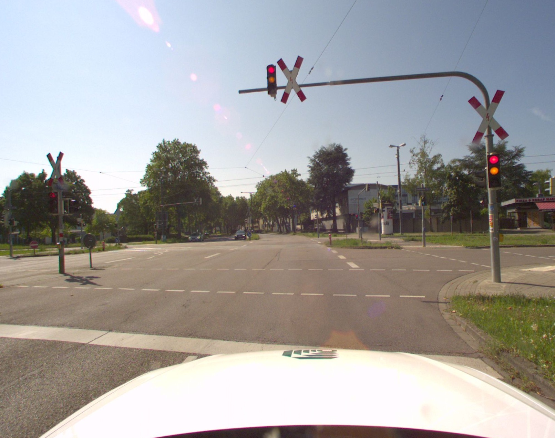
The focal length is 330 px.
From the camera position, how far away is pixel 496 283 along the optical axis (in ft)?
25.0

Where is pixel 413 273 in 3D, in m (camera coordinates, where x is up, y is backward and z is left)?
(-1.61, -9.62, -4.07)

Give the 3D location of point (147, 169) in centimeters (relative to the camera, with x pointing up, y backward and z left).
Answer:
(851, -6048, 2241)

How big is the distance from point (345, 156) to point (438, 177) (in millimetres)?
23481

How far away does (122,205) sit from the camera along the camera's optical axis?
8313 cm

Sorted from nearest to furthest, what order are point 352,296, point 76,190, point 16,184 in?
point 352,296, point 16,184, point 76,190

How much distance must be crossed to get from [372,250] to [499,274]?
344 inches

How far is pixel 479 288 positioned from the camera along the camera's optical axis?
7.20 m

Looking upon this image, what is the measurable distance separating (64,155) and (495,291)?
14.6 meters

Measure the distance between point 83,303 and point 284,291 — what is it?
13.7ft

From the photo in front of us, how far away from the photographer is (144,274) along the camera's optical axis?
39.4ft

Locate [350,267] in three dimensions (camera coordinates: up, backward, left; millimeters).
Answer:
(-1681, -11590, -2608)

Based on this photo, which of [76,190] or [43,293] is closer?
[43,293]

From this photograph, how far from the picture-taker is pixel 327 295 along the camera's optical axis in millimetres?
7205

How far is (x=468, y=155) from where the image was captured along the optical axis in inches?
2554

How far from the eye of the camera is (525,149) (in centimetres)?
6252

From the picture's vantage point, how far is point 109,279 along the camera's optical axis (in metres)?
10.8

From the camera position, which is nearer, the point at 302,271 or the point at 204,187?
the point at 302,271

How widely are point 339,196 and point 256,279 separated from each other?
190 ft

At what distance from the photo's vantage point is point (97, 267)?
49.1 ft

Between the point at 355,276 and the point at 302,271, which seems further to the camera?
the point at 302,271

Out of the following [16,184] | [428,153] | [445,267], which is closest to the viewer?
[445,267]

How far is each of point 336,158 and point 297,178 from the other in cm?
939
